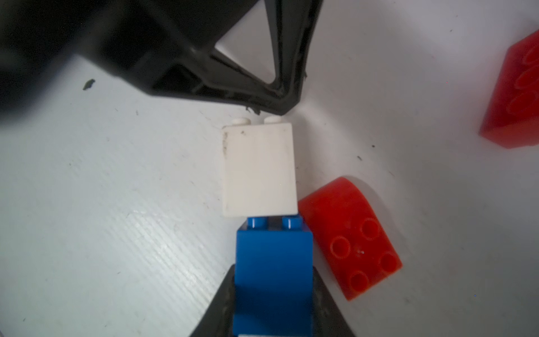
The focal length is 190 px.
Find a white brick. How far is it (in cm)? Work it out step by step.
Location: (258, 169)
Edge pixels: (222, 170), (295, 167)
Apparent span = sqrt((295 - 222)^2 + (170 - 167)^2) = 73 px
Physical span ≈ 3.5 cm
Distance = focal length * physical span / apparent span = 190 * 3.5 / 73 = 9.1 cm
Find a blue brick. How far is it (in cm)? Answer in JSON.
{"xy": [274, 256], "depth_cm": 8.1}
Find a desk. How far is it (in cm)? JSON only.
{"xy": [117, 204], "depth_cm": 11.0}
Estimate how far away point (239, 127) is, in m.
0.09
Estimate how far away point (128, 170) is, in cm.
11.2
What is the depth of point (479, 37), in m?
0.13
